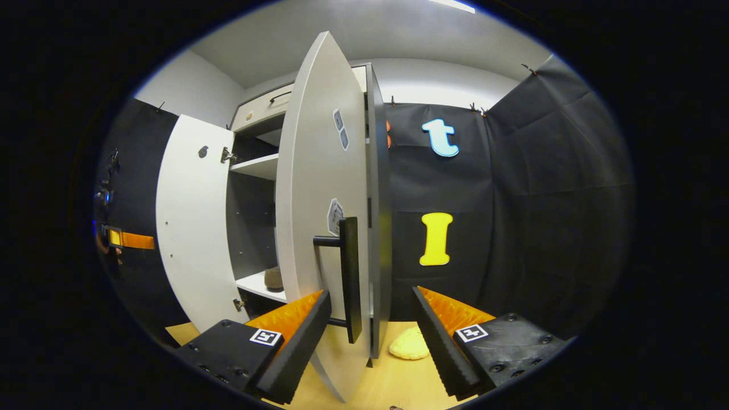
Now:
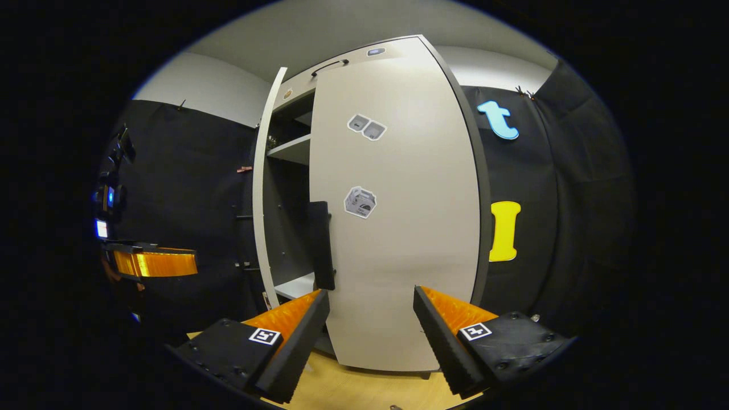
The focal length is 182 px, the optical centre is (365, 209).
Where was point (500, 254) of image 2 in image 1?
[432, 259]
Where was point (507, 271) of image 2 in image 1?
[440, 274]
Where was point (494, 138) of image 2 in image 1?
[432, 155]
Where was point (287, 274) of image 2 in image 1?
[244, 271]
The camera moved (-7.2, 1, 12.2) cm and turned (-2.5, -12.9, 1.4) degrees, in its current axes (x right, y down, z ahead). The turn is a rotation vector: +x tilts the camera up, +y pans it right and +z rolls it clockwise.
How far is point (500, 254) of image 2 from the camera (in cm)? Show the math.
Match in image 1: (432, 259)
Lens distortion: too large to triangulate
Estimated depth ≈ 63.8 cm
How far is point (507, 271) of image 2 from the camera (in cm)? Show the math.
Match in image 1: (440, 274)
Lens distortion: too large to triangulate
Estimated depth ≈ 61.4 cm
